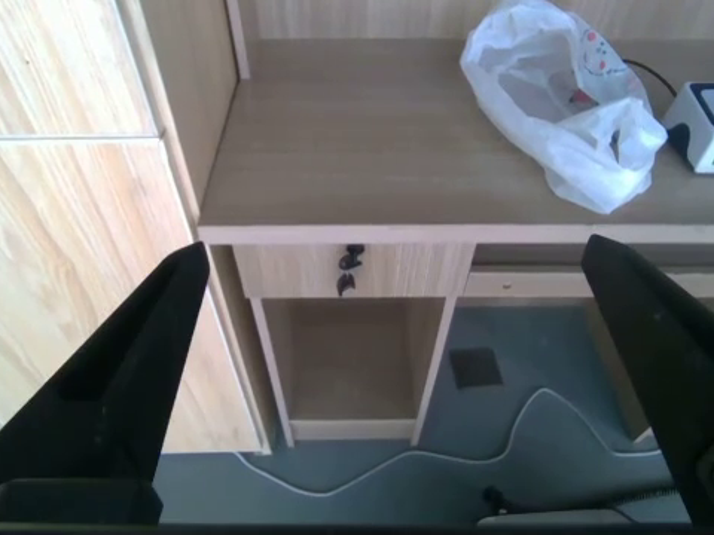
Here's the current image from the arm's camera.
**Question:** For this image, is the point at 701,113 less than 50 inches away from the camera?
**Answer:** yes

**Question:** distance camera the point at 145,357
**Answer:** 3.7 inches

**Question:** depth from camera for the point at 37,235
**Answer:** 20.5 inches

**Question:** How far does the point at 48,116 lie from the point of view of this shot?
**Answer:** 16.6 inches

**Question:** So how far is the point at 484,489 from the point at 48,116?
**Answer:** 38.6 inches

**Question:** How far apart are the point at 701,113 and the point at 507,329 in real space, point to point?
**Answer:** 28.0 inches

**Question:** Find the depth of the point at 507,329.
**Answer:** 48.2 inches

